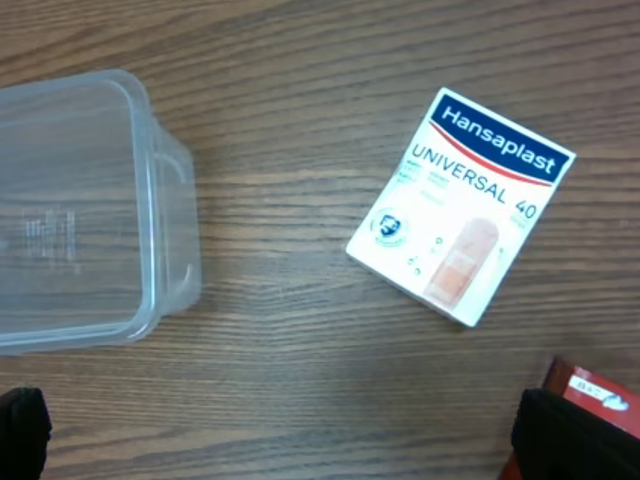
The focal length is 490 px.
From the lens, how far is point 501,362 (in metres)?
0.297

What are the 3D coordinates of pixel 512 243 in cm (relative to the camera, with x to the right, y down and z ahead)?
(9.9, 0.1, 26.5)

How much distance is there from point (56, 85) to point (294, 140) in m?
0.145

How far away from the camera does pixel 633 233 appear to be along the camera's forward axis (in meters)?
0.297

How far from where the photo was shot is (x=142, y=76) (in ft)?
1.099

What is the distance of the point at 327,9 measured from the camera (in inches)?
12.83

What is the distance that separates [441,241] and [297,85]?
0.141 meters

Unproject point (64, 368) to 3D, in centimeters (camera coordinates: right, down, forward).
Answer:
(-17.6, 8.9, 32.3)

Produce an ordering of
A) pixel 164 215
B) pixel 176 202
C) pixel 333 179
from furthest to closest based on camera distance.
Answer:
pixel 333 179 > pixel 176 202 > pixel 164 215

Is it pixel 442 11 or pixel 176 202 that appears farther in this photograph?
pixel 442 11

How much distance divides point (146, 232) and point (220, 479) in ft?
0.577

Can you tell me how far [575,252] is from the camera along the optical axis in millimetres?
299

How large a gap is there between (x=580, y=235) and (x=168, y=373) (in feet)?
0.874

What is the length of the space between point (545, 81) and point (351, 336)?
195 millimetres

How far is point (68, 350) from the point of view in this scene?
12.73 inches

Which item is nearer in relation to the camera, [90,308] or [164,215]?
[164,215]

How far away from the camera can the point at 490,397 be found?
0.296 metres

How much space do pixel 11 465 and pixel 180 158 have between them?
0.236 m

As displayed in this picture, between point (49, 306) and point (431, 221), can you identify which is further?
point (49, 306)

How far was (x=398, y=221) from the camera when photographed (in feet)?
0.886

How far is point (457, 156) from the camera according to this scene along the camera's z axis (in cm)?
27.0

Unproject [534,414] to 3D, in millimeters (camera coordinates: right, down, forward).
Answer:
(38, 31, 91)

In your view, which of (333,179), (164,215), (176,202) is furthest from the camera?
(333,179)
